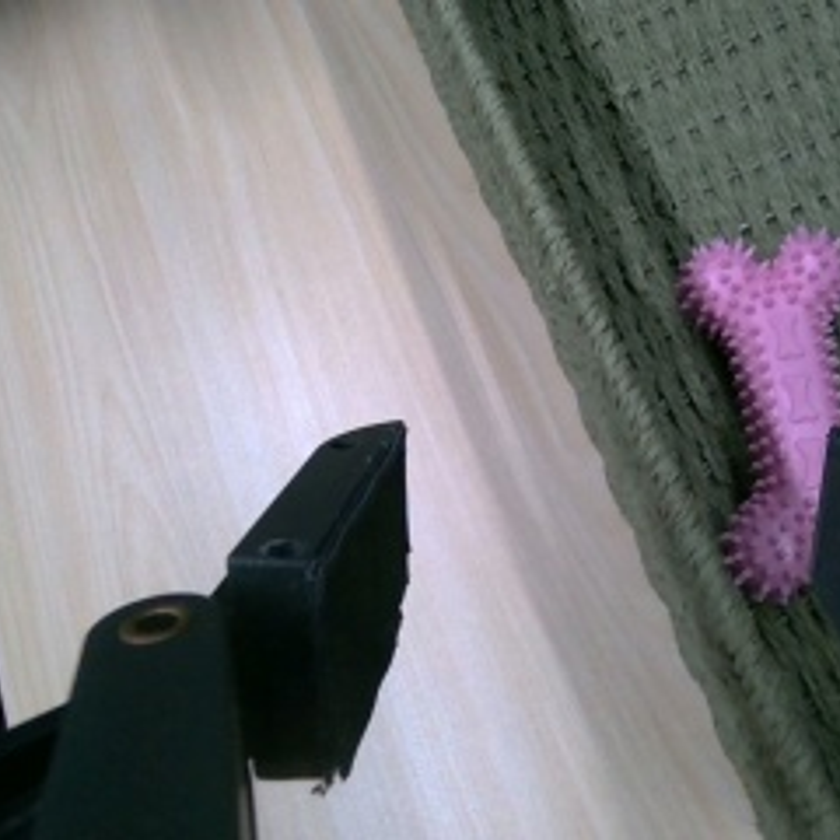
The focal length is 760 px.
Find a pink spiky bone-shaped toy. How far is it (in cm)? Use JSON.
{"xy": [764, 306], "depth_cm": 23.9}
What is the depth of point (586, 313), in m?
0.153
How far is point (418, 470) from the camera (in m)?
0.277
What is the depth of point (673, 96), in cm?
29.2
